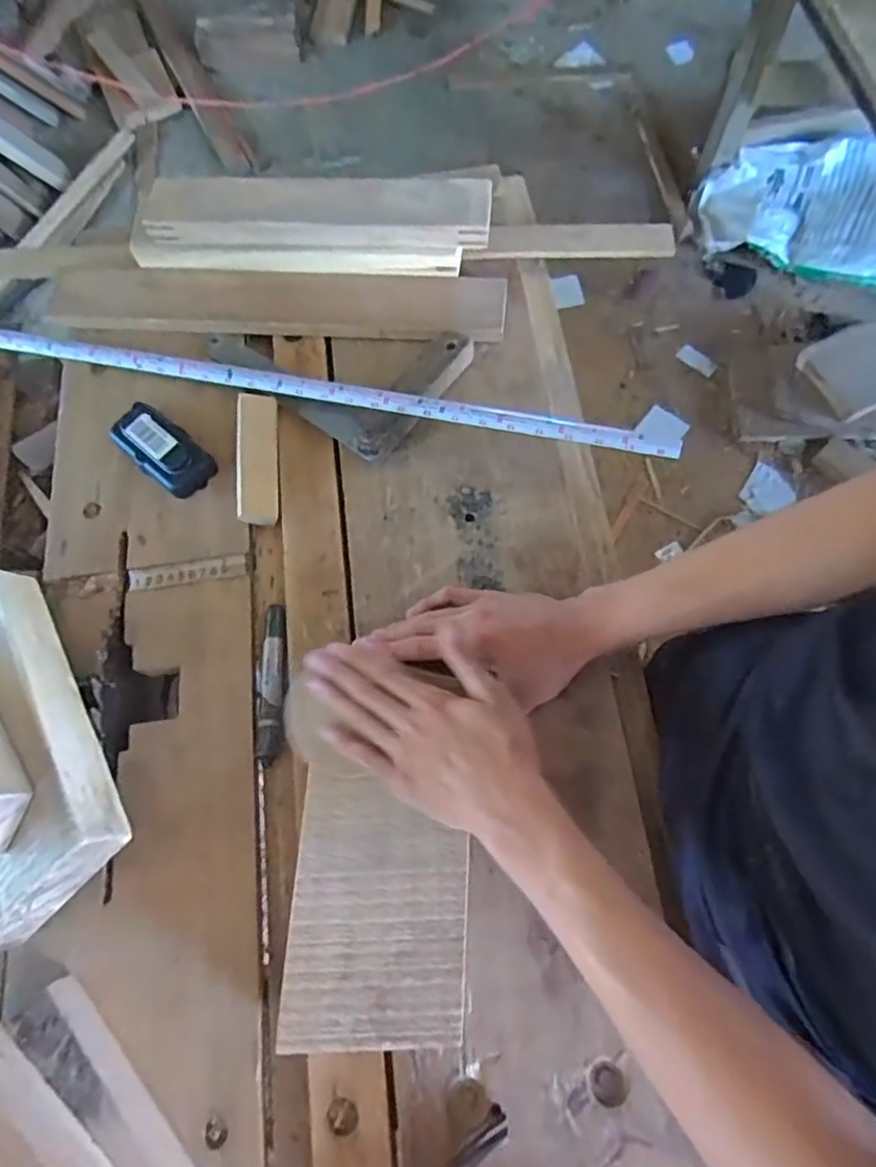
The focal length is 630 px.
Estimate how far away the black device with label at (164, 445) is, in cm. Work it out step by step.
Edges: (123, 414), (205, 488)
Actual span ≈ 10.3 cm
Apparent span = √((205 − 123)² + (488 − 414)²) = 110 px
Distance from the camera = focal length × actual span ÷ apparent span = 630 × 10.3 ÷ 110 = 59.0 cm
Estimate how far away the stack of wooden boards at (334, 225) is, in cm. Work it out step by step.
Edges: (133, 225), (490, 225)
Actual span ≈ 35.5 cm
Apparent span = 490 − 133 = 357 px
Distance from the camera = focal length × actual span ÷ apparent span = 630 × 35.5 ÷ 357 = 62.6 cm
